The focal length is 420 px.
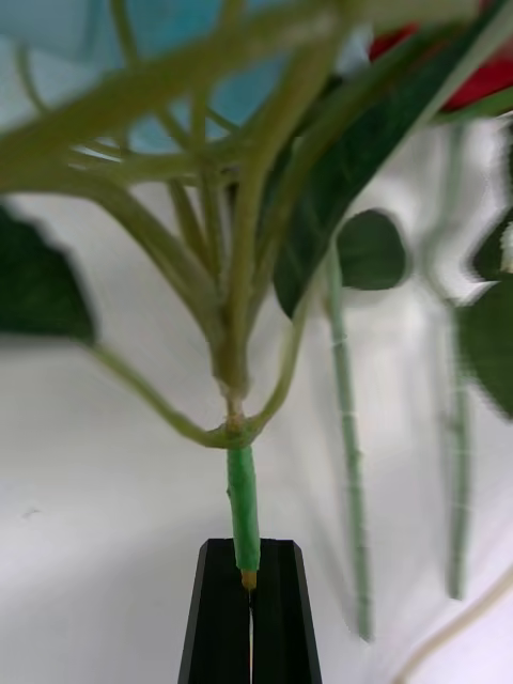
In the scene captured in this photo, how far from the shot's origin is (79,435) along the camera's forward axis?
0.486 feet

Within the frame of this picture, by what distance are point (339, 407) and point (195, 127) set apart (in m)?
0.133

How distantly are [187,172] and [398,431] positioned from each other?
16.0cm

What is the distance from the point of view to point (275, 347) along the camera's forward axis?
180 mm

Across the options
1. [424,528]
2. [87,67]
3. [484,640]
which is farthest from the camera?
[484,640]

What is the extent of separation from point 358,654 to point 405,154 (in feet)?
0.845

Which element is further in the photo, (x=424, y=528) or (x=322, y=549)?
(x=424, y=528)

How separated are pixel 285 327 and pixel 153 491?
8.5 cm

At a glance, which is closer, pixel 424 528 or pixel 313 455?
pixel 313 455

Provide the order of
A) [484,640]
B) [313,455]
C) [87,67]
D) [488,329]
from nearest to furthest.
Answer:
[87,67] → [488,329] → [313,455] → [484,640]

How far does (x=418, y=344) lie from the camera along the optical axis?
0.218m

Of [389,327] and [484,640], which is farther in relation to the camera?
[484,640]

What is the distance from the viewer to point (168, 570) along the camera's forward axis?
0.167 m

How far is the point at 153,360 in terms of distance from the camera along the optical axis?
158 millimetres

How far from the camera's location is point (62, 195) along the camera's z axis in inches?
5.11

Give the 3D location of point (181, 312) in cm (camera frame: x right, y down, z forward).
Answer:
(-2.7, -1.1, 15.7)

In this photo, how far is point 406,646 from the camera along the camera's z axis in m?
0.234

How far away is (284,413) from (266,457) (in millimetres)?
21

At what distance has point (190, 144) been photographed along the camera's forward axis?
14.3cm

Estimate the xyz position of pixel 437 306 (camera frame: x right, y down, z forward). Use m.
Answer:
(0.097, -0.019, 0.222)

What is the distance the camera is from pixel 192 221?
14.7 cm

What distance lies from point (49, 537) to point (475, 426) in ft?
0.736

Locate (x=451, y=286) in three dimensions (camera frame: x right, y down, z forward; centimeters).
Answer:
(10.6, -3.0, 22.5)
